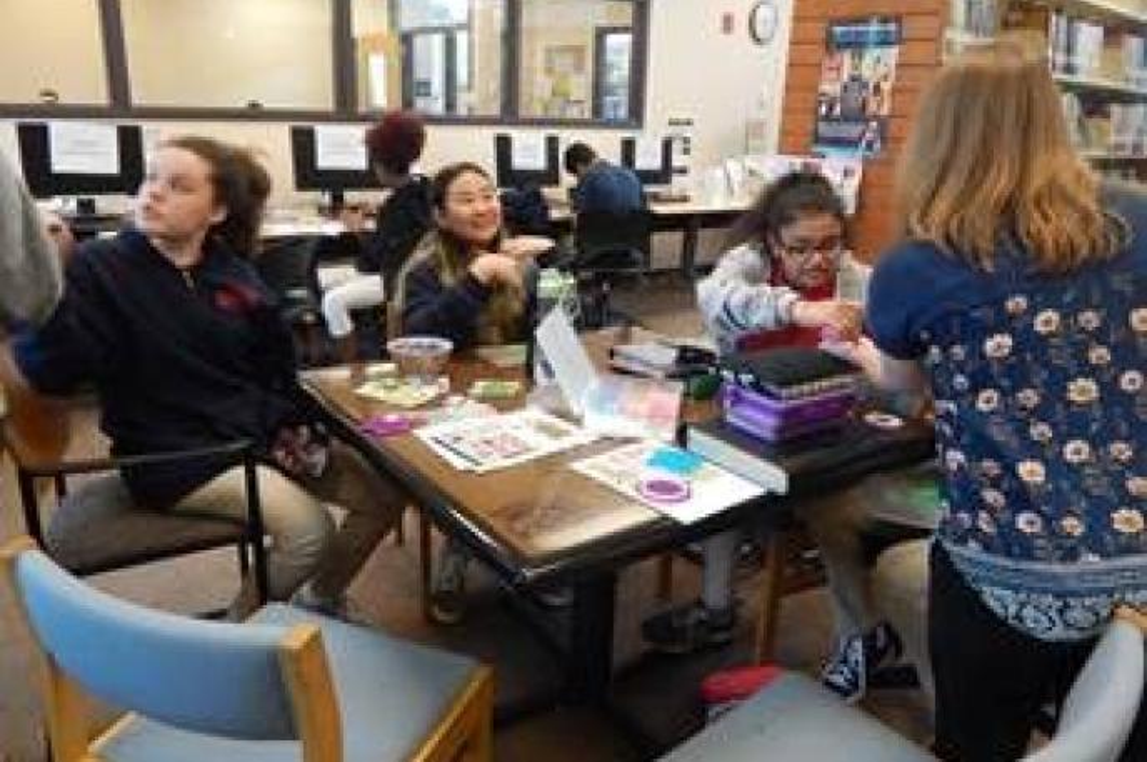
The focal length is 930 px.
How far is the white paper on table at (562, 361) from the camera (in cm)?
163.0
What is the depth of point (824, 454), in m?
1.412
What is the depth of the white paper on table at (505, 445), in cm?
147.1
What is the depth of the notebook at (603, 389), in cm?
162.0
